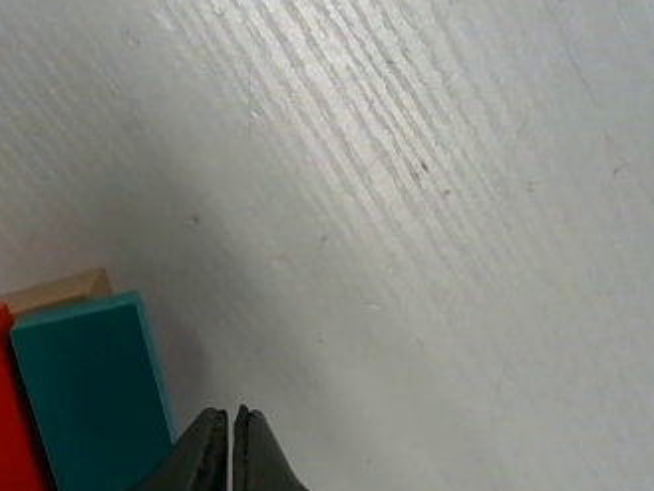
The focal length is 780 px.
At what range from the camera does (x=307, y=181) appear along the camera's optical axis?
0.181 meters

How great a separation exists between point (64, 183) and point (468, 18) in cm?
9.6

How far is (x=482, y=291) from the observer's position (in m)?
0.192

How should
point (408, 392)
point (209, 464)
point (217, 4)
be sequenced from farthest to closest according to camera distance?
point (408, 392) → point (217, 4) → point (209, 464)

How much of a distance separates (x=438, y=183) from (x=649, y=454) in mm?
93

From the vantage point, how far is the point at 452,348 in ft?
0.633

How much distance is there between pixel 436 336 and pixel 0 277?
104 millimetres

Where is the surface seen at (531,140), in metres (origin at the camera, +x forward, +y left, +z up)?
(0.187, -0.047, 0.024)

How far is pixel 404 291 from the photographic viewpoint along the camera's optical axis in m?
0.189

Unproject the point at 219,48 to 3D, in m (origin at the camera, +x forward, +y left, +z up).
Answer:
(0.174, 0.024, 0.042)

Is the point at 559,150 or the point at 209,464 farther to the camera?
the point at 559,150

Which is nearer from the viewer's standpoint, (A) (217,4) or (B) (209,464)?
(B) (209,464)

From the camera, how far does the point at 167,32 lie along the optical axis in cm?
17.2

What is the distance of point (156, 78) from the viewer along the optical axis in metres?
0.173

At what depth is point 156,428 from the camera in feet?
0.485

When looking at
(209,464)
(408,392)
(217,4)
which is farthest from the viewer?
(408,392)

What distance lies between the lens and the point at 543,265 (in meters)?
0.193

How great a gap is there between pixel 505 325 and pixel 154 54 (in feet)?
0.341

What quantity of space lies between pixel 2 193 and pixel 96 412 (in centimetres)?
5.8

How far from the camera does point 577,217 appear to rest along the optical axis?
7.56 inches

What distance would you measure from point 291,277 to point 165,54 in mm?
57

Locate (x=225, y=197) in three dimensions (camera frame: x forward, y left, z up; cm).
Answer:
(17.9, 2.3, 1.1)
